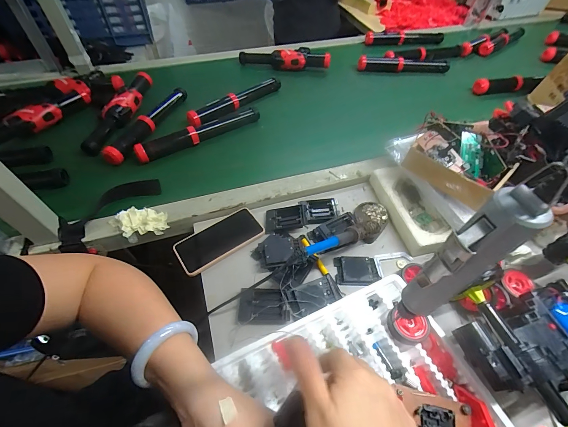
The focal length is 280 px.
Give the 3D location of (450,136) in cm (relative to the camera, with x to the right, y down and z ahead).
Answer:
(30.9, -14.3, 51.5)

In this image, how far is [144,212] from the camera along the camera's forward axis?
54.0cm

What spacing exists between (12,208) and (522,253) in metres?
0.868

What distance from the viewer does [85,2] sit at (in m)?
0.933

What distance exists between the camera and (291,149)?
27.45 inches

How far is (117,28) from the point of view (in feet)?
3.364

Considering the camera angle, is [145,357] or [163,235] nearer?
[145,357]

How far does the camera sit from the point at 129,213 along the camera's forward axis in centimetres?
52.4

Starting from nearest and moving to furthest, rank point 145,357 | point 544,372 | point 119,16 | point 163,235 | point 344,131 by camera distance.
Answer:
point 145,357 → point 544,372 → point 163,235 → point 344,131 → point 119,16

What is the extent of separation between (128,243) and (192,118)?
35.6cm

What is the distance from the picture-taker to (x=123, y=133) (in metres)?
0.679

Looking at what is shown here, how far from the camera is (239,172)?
2.093 feet

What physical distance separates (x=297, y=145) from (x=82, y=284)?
54.4 centimetres

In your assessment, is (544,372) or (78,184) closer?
(544,372)

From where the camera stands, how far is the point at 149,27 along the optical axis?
1049 mm

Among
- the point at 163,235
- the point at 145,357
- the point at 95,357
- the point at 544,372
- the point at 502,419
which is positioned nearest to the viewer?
the point at 145,357

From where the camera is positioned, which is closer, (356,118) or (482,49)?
(356,118)

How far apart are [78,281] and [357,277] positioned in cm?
40.5

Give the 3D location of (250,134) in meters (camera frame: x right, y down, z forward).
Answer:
(-0.088, -0.206, 0.721)

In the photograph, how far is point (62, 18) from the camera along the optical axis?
0.772 metres

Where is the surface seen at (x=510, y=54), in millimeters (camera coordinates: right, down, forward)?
(884, -618, 1081)

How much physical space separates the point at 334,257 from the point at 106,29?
1.168 meters

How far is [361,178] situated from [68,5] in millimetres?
1173
